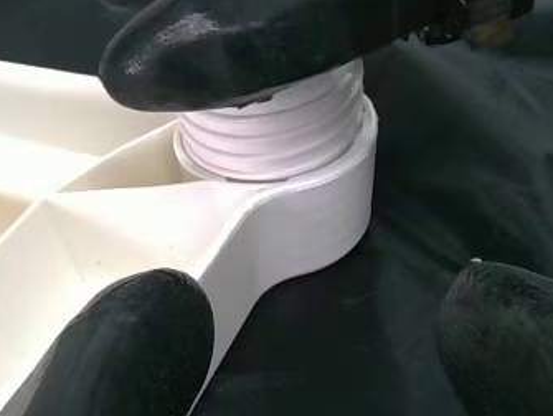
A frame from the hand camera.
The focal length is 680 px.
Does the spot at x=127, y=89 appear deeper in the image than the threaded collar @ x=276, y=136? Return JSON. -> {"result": false}
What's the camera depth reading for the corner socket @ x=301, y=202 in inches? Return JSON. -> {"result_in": 6.4}
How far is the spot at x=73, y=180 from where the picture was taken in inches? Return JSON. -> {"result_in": 6.5}
